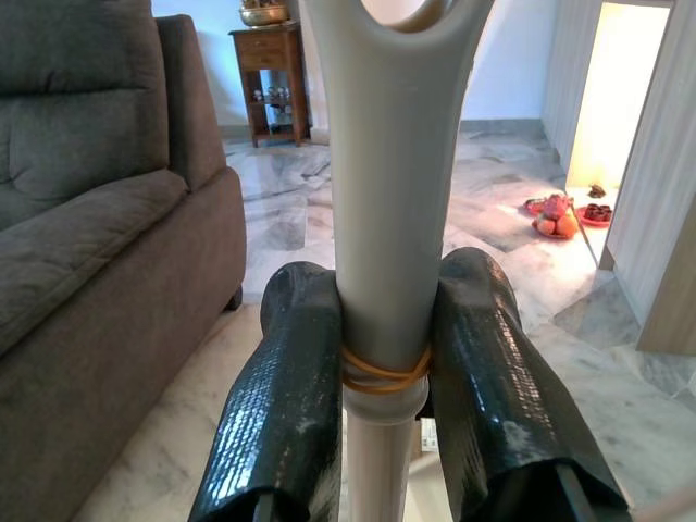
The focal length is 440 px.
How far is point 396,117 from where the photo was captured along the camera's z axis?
0.207 feet

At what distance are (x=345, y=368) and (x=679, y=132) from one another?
1227mm

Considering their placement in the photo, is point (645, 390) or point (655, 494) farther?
point (645, 390)

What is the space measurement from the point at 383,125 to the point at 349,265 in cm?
2.7

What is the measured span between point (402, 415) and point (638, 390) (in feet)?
3.875

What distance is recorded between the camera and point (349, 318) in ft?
0.280

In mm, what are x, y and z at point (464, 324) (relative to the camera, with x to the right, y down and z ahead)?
(18, 10, 71)

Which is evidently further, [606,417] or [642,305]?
[642,305]

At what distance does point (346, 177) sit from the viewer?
72 mm

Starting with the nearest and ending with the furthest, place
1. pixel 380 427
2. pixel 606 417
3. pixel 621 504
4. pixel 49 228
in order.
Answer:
pixel 621 504 → pixel 380 427 → pixel 49 228 → pixel 606 417

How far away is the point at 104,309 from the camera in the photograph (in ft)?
2.774

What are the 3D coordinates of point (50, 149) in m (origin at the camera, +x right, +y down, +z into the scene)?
(-0.640, -0.234, 0.939)

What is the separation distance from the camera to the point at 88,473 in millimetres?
841

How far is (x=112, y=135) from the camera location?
92.0 centimetres

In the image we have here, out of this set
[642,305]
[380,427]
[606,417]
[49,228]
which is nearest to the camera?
[380,427]

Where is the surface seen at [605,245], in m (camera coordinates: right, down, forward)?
(0.817, -0.046, 1.421)

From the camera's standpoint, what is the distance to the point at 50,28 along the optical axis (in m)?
0.872

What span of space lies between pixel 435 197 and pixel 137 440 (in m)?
1.180

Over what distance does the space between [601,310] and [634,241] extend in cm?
21.3

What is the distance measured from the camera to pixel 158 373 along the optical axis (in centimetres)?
98.1

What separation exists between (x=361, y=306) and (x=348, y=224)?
16 millimetres

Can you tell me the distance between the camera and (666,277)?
3.345 feet

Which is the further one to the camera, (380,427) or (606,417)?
(606,417)
